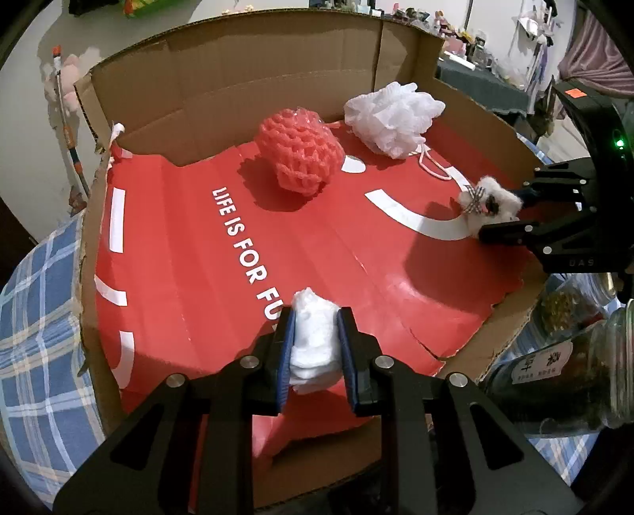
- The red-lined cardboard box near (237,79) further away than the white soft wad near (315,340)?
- Yes.
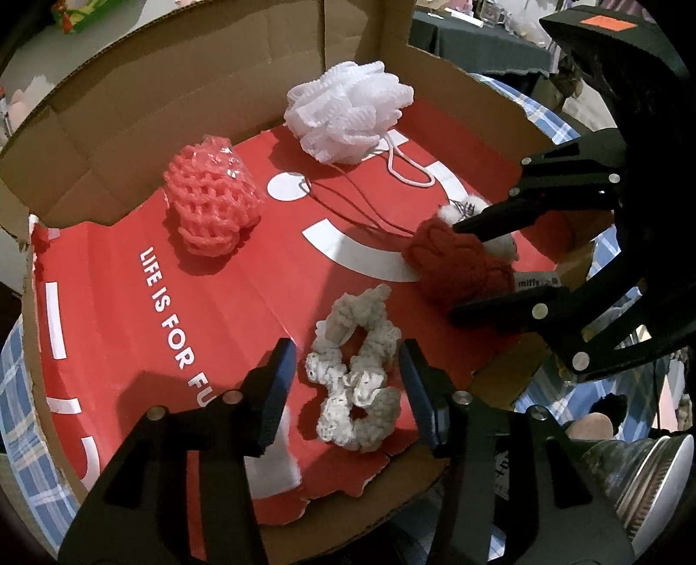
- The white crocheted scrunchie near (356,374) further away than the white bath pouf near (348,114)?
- No.
